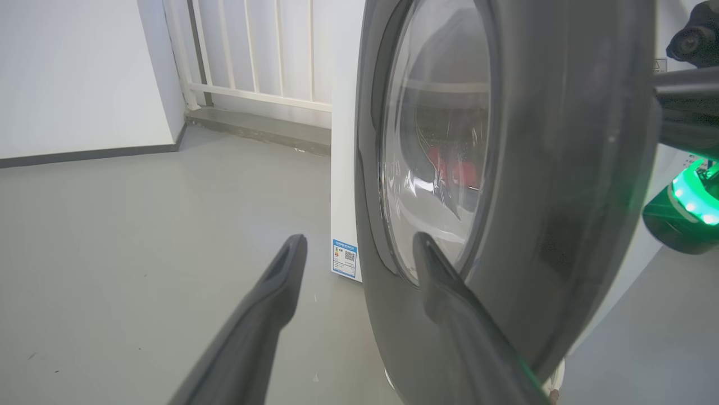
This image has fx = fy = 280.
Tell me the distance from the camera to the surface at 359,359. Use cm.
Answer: 60.2
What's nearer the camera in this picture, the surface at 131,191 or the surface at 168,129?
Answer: surface at 131,191
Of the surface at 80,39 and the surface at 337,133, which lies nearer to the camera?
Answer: surface at 337,133
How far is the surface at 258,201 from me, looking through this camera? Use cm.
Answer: 113.8
